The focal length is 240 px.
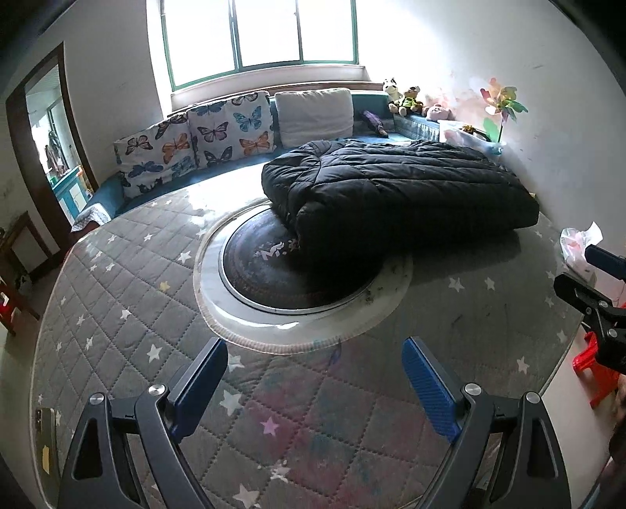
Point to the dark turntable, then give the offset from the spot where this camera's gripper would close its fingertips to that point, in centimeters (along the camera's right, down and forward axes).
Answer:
(270, 274), offset (-5.8, -3.0, 19.8)

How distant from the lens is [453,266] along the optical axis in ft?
1.012

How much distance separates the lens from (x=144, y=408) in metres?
0.058

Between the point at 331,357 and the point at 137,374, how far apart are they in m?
0.260

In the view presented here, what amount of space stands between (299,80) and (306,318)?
9.137 feet

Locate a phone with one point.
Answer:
(45, 439)

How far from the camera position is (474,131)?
1.136 meters

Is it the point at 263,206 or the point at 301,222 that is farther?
the point at 263,206

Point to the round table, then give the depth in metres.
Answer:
[117, 298], 0.336 metres

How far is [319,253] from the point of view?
286 millimetres

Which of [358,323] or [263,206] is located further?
[263,206]

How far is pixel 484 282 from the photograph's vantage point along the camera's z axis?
0.927ft

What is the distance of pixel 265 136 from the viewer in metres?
1.607

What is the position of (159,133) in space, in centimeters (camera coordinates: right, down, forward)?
(-116.1, -104.3, 131.2)

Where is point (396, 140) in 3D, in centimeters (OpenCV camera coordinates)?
(71.9, -111.3, 173.0)

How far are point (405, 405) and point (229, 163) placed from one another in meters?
1.779

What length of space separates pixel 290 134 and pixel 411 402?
1918 mm

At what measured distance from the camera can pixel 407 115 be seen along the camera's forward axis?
1701 millimetres

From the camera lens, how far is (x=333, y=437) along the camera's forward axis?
0.187m

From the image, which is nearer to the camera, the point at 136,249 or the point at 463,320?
the point at 463,320
